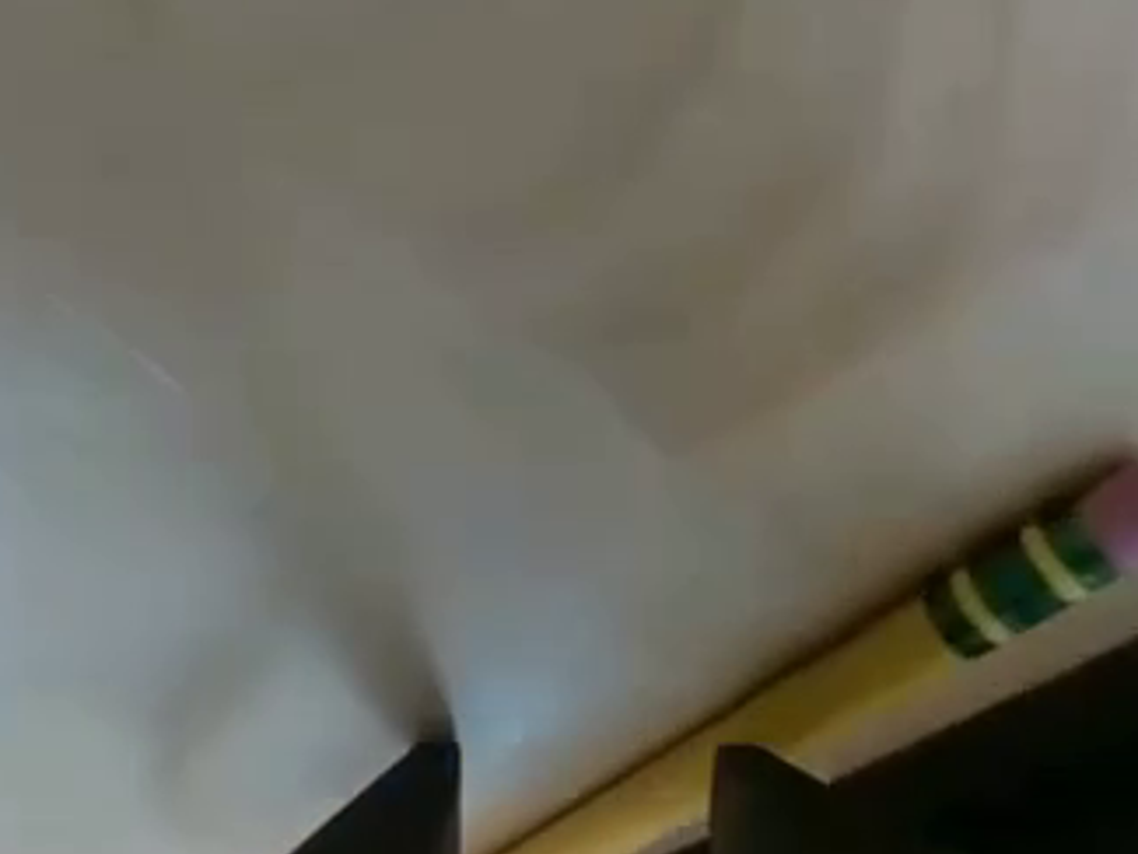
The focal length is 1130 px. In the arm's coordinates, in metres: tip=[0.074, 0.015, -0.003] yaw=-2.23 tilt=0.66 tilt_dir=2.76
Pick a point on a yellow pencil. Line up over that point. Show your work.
Yellow pencil: pixel (817, 708)
Going straight down, the gripper lands at: (570, 755)
Offset right in the image ~ 0.022 m
Offset up in the image ~ 0.008 m
Image right, in the arm's axes = (cos(yaw), sin(yaw)) = (cos(-2.23), sin(-2.23)) = (-0.612, -0.790)
Image up, in the arm's axes = (-sin(yaw), cos(yaw)) = (0.790, -0.612)
Move = offset right * image right + offset up * image up = 0.022 * (-0.612, -0.790) + 0.008 * (0.790, -0.612) = (-0.007, -0.022) m
Target = tip + move = (0.074, 0.015) + (-0.007, -0.022) = (0.067, -0.007) m
Distance to move = sqrt((-0.007)**2 + (-0.022)**2) = 0.023 m
Lined up before the move (within 0.02 m)? 0.023 >= 0.02, so no
